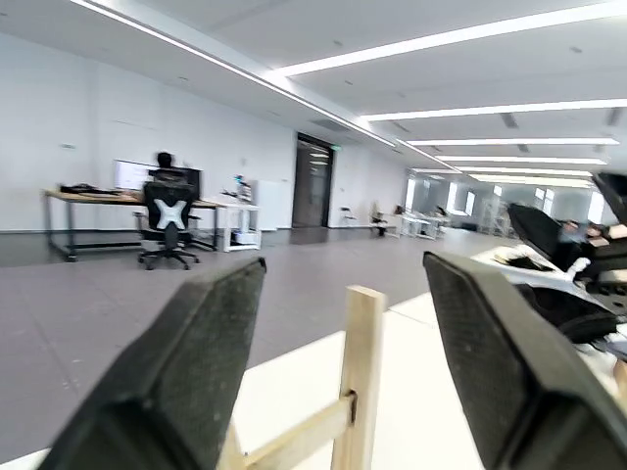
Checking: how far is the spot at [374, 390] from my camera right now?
227mm
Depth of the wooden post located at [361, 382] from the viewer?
226mm
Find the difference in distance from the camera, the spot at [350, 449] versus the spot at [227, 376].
154mm
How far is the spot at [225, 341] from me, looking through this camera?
73mm
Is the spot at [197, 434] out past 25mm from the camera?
yes
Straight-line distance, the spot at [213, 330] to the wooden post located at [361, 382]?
186mm
